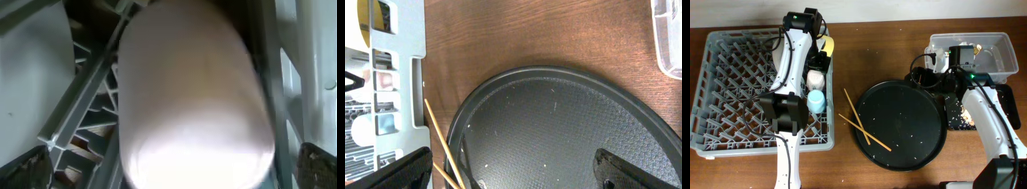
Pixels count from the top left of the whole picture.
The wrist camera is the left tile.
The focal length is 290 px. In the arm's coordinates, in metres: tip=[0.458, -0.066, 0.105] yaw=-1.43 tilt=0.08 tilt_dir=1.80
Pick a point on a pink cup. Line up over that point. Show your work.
Pink cup: pixel (189, 102)
Spot straight below the gripper: (175, 146)
Offset right in the image: about 0.004 m
Offset up in the image: about 0.015 m
Image right, in the arm's axes = (cos(yaw), sin(yaw)) = (cos(-1.43), sin(-1.43)) = (0.140, -0.990)
Image up, in the arm's axes = (-sin(yaw), cos(yaw)) = (0.990, 0.140)
Move = offset right * image right + offset up * image up = 0.004 * (0.140, -0.990) + 0.015 * (0.990, 0.140) = (0.015, -0.002) m
Goal = tip + move = (0.458, -0.066) + (0.015, -0.002) = (0.473, -0.068) m
Distance to move = sqrt(0.015^2 + (-0.002)^2) = 0.015 m
Lined up to begin with (within 0.02 m)? 0.015 < 0.02, so yes
